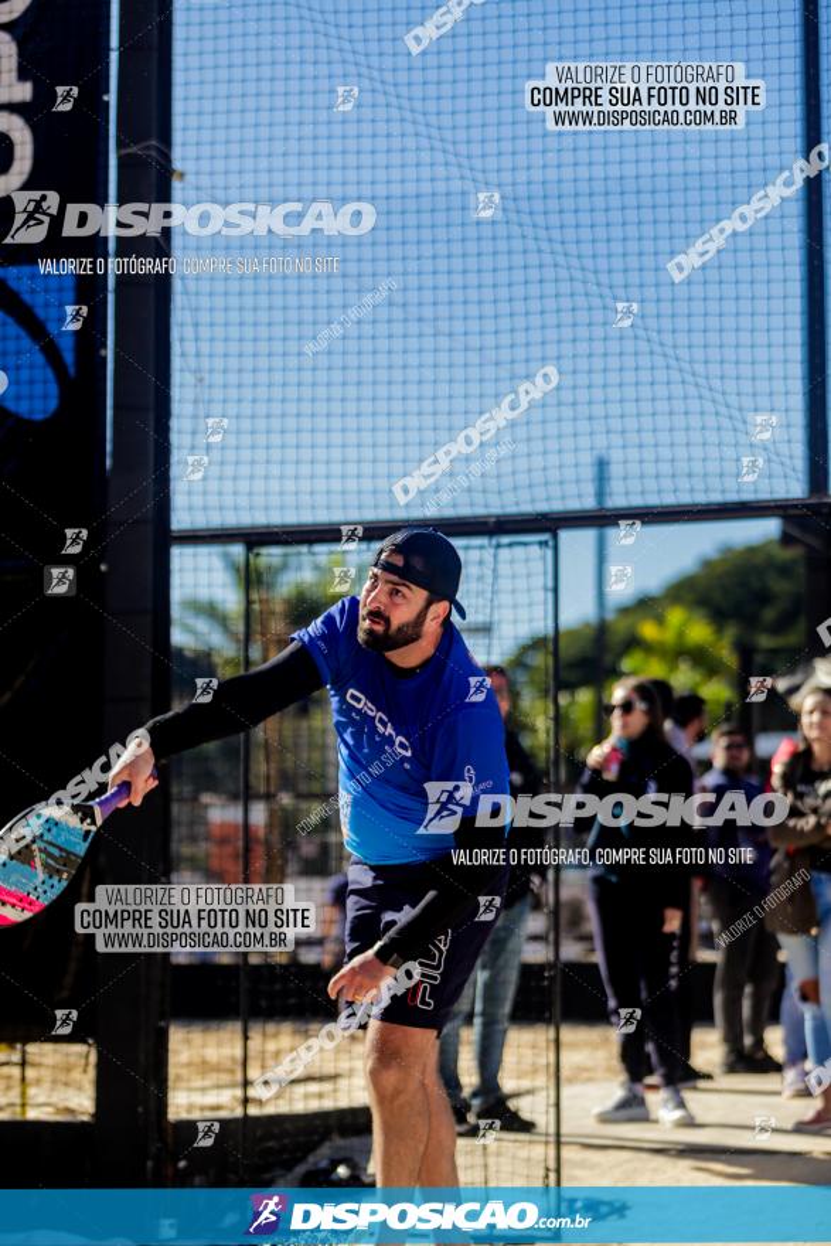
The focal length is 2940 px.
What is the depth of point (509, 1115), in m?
11.75
